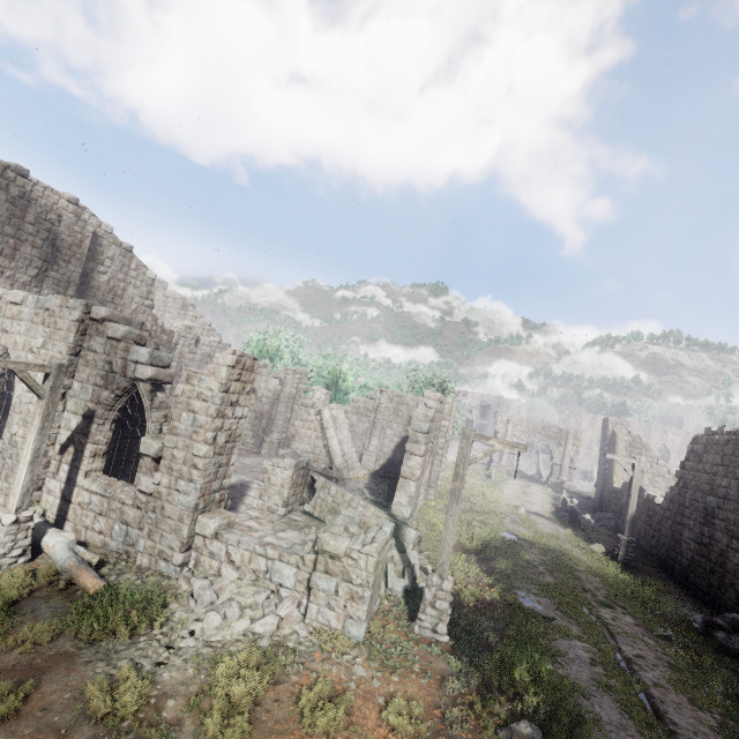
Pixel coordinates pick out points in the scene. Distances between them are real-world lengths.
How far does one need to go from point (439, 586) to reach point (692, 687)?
606 centimetres

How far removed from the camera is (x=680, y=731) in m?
7.00

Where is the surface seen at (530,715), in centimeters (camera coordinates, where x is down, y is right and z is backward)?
(617, 287, -659)

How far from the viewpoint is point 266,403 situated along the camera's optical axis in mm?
25203

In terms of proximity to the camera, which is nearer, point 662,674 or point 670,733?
point 670,733

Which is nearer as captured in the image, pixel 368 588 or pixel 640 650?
pixel 368 588

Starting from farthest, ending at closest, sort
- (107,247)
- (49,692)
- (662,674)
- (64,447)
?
(107,247) > (64,447) > (662,674) > (49,692)

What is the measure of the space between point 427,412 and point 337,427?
9.22 meters

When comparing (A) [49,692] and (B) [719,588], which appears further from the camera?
(B) [719,588]

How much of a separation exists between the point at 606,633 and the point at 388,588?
6081 millimetres

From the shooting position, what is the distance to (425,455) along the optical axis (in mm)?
16062

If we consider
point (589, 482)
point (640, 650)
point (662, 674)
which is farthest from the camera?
point (589, 482)

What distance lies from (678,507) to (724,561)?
3798 millimetres

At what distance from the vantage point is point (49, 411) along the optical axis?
8.80m

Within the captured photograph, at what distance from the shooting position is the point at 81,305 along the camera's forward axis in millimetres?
10930

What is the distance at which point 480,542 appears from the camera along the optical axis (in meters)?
14.4

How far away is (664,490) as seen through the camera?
1044 inches

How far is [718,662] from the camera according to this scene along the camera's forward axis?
384 inches

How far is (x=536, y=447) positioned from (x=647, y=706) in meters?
63.4

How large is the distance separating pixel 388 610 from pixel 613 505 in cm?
2282

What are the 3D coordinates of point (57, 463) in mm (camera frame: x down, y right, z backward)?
(2744, -9107, -10773)

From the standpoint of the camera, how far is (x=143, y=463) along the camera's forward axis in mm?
10031

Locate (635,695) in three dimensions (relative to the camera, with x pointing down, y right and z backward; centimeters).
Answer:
(679, 554, -769)
